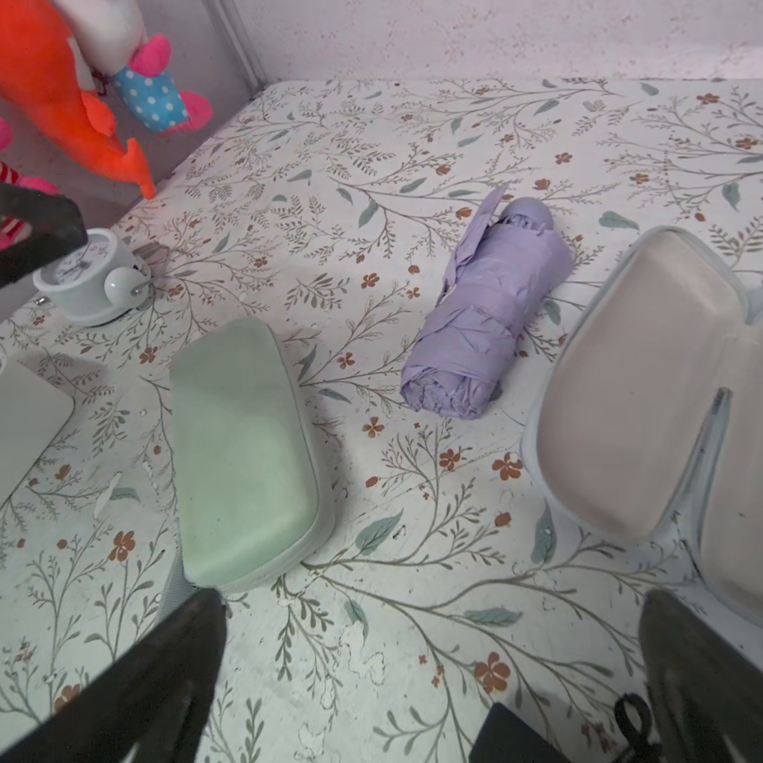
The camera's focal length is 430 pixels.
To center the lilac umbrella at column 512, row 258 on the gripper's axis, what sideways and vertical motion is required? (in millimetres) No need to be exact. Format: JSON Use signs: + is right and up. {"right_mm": 50, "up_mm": 25}
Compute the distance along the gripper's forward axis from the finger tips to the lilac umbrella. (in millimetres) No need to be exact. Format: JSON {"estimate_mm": 222}
